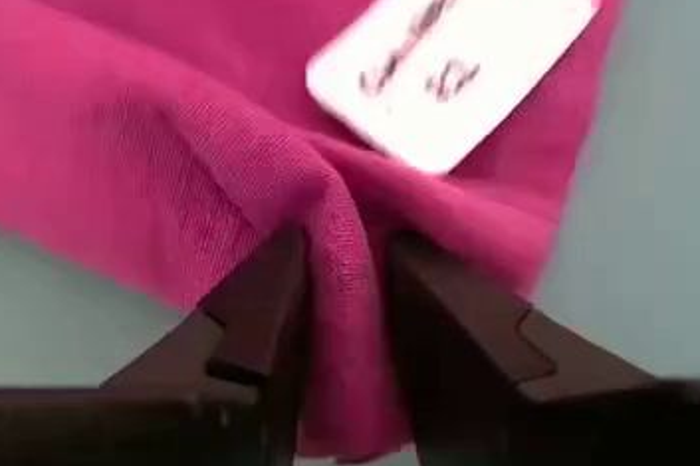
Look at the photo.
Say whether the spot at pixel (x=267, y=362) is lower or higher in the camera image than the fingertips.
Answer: lower
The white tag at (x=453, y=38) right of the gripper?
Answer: yes
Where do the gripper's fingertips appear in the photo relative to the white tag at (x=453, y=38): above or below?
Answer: below
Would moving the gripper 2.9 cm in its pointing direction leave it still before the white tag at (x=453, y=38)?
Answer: yes
